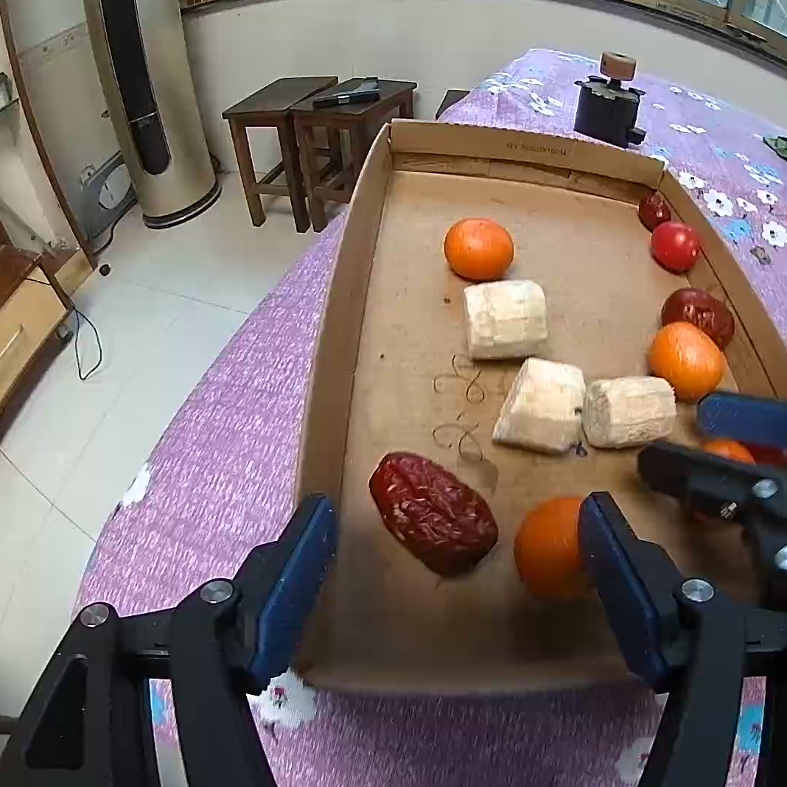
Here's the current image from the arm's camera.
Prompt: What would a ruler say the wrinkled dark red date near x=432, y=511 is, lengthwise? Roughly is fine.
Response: about 0.04 m

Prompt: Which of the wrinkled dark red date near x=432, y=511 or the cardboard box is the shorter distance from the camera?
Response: the wrinkled dark red date

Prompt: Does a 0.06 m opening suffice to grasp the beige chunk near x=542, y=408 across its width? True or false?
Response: true

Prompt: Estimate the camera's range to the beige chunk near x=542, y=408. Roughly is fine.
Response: about 0.15 m

